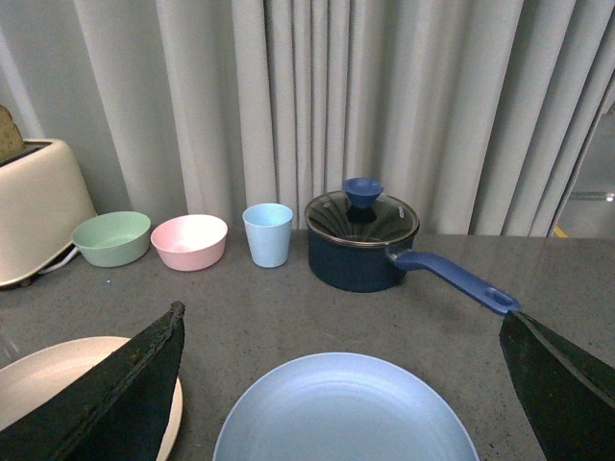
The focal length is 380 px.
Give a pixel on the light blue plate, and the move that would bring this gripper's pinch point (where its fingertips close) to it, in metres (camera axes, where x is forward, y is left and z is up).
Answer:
(346,414), offset (0.275, -0.030, -0.154)

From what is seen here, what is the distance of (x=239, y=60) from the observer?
558 millimetres

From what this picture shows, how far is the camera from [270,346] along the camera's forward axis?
46.4cm

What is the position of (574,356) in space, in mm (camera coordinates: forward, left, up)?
(78, -55, -25)

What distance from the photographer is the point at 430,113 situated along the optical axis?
24.32 inches

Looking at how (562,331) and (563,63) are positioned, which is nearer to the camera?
(562,331)

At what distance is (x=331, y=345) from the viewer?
18.39 inches

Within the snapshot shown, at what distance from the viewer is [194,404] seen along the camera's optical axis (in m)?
0.392

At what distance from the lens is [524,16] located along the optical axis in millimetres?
528

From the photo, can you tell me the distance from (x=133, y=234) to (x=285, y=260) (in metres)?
0.281

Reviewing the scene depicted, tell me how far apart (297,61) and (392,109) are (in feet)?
0.565

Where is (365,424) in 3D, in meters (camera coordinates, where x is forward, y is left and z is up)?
(0.366, -0.056, -0.182)

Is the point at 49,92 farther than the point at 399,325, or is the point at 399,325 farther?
the point at 49,92

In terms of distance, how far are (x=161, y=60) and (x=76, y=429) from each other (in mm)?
648

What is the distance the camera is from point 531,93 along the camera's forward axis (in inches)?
22.06

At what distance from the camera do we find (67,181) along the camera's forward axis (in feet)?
2.060

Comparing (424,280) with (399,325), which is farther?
(424,280)

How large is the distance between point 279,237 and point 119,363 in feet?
1.674
